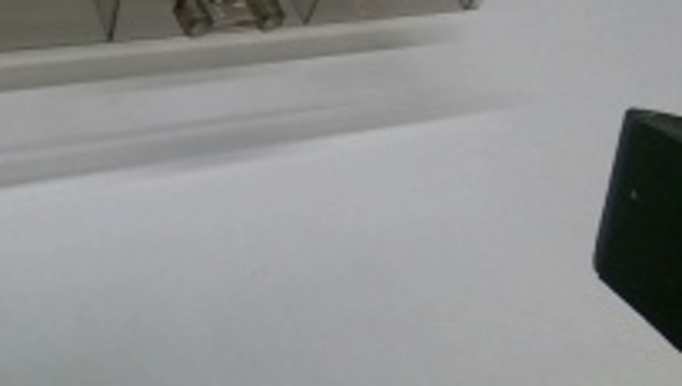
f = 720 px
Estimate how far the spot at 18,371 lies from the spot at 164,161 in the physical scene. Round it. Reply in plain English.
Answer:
Estimated: 0.08 meters.
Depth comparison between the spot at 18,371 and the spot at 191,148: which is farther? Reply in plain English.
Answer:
Looks like the spot at 191,148.
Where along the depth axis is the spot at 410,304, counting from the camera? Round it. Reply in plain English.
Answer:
It's 0.24 meters away.
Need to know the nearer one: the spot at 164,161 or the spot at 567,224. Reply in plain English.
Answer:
The spot at 164,161 is nearer the lens.
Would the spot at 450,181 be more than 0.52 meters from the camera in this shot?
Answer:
No
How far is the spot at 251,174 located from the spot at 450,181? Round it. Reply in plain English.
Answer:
The distance is about 0.08 meters.
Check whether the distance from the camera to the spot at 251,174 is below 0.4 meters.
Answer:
Yes
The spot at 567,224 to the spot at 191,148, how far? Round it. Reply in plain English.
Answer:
Around 0.14 meters.
